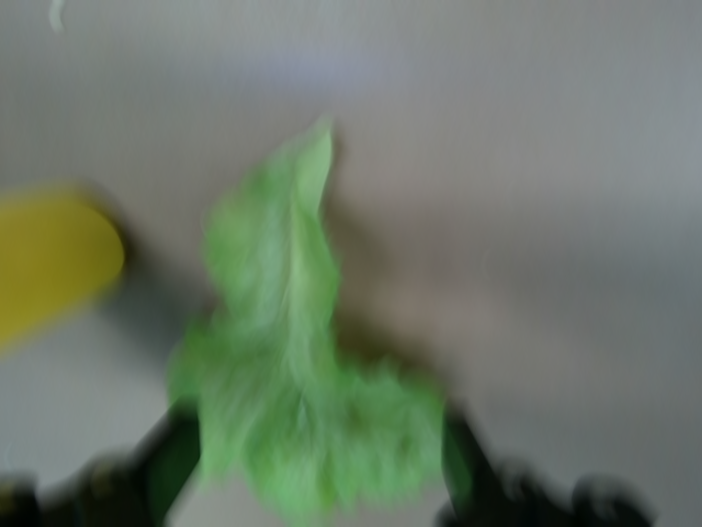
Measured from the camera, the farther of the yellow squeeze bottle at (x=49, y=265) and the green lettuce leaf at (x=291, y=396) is the green lettuce leaf.
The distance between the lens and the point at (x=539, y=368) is 15.9 cm.
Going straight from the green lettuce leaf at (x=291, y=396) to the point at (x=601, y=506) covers 11.3 cm.
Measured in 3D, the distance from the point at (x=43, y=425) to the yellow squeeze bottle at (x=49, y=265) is 13.9 cm.
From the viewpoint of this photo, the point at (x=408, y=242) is 15.3 cm away.
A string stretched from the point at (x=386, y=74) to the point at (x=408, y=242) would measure 5.6 cm.
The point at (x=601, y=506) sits 9.3 cm from the camera.
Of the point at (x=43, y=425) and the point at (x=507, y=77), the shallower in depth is the point at (x=507, y=77).
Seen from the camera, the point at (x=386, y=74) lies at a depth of 13.6 cm.
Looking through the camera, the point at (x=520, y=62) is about 12.7 cm away.
